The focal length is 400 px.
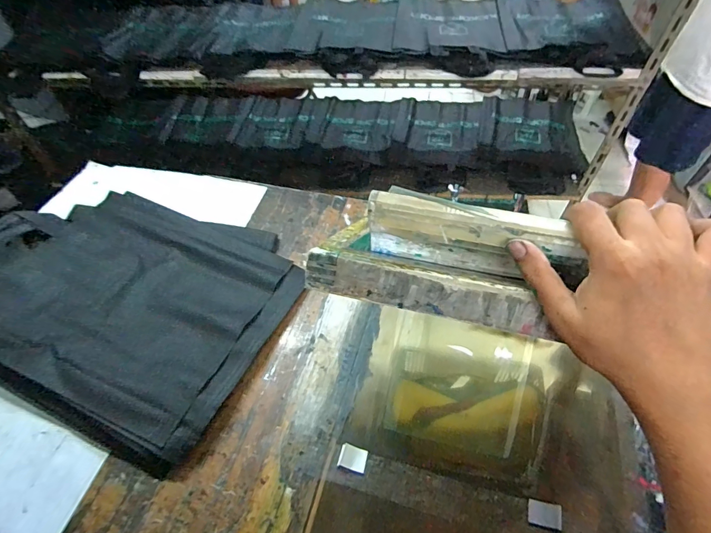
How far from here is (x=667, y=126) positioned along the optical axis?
1500 millimetres

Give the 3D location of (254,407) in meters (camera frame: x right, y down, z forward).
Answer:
(-0.155, 0.215, 0.611)

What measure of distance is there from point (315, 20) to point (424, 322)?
4.241ft

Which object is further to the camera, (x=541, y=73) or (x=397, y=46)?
(x=397, y=46)

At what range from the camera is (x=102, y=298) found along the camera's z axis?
2.300ft

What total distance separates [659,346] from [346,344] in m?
0.48

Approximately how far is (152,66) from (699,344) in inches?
65.88

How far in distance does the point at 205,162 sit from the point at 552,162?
1.37m

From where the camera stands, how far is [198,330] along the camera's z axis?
668 millimetres

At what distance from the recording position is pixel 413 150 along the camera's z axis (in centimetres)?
156.7

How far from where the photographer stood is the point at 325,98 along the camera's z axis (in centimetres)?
184.7

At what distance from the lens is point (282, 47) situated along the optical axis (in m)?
1.37

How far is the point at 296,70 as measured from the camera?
1219mm

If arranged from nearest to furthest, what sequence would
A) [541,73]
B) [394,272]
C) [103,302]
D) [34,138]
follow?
[394,272] → [103,302] → [541,73] → [34,138]

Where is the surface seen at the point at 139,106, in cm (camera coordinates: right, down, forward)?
(-85.1, -63.3, 158.2)

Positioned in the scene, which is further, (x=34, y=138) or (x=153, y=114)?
(x=153, y=114)

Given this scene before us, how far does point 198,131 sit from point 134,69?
0.35 metres

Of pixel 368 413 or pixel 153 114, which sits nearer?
pixel 368 413

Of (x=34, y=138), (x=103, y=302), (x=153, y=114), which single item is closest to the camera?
(x=103, y=302)

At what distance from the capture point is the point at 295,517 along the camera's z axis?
520 mm

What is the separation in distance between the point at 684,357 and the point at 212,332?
611 mm

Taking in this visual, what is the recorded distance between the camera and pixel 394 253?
1.197ft

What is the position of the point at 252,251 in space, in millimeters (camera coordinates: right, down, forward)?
(-197, -28, 764)
